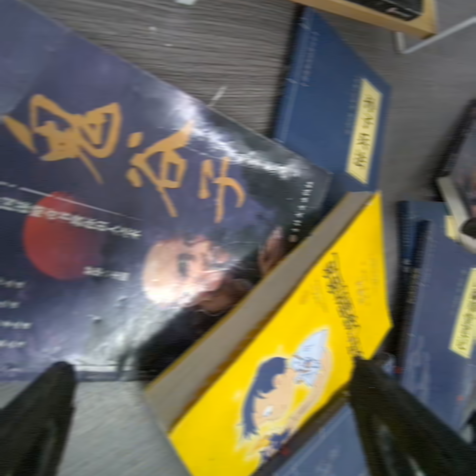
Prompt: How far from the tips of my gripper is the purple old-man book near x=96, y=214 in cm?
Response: 9.0 cm

